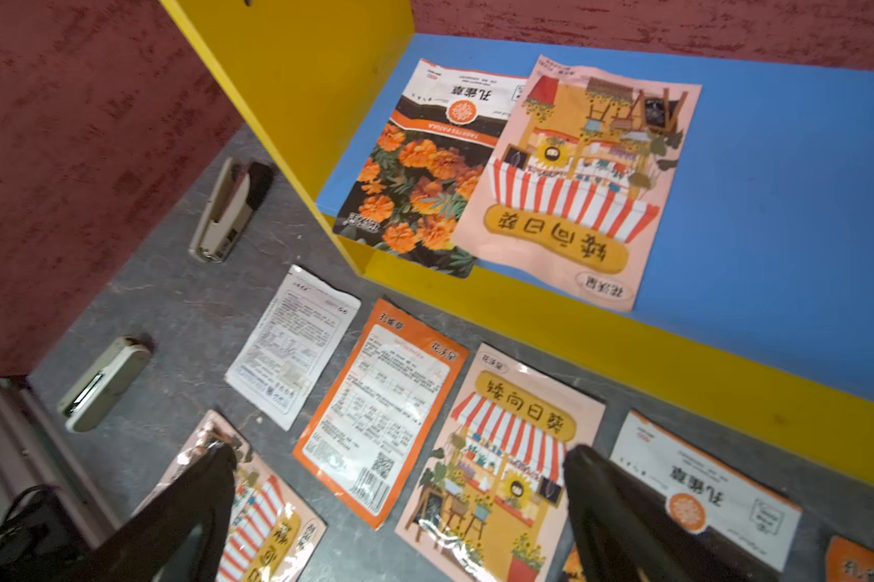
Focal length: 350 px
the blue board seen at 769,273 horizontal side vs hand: right
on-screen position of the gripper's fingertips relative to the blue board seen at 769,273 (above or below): below
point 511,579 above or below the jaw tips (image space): below
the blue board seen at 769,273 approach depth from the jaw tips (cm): 10.5
